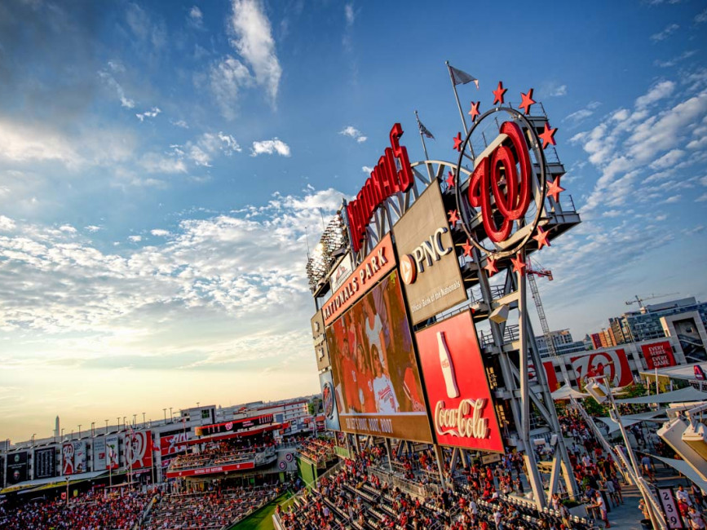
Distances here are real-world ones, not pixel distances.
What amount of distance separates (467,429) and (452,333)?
11.4ft

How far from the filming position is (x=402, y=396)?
20.3 m

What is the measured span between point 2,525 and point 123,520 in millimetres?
18670

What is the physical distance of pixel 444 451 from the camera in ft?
67.5

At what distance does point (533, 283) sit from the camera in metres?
62.5

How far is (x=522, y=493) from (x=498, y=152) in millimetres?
11967

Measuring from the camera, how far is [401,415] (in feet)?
67.2

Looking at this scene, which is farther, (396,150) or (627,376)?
(627,376)

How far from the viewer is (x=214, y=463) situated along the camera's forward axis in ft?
150

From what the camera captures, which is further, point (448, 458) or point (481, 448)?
point (448, 458)

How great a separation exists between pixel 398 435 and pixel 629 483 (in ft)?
31.8

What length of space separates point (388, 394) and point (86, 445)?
6579cm

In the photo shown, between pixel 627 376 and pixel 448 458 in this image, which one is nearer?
pixel 448 458

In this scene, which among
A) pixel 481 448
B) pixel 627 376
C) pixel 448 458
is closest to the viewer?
pixel 481 448

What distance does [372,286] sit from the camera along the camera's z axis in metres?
23.0

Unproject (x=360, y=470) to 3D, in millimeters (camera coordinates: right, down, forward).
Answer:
(499, 13935, 28244)

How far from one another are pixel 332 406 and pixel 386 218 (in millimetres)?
18224

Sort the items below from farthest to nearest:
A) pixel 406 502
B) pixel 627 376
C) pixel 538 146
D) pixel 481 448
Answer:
1. pixel 627 376
2. pixel 406 502
3. pixel 481 448
4. pixel 538 146

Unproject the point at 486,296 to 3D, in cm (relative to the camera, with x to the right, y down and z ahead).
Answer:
(478, 113, 1507)

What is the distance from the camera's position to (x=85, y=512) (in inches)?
1822

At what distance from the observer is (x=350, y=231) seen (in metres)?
27.0

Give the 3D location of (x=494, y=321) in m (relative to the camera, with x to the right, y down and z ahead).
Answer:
(4.73, 1.90, 14.05)

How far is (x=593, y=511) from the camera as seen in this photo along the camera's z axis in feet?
43.1
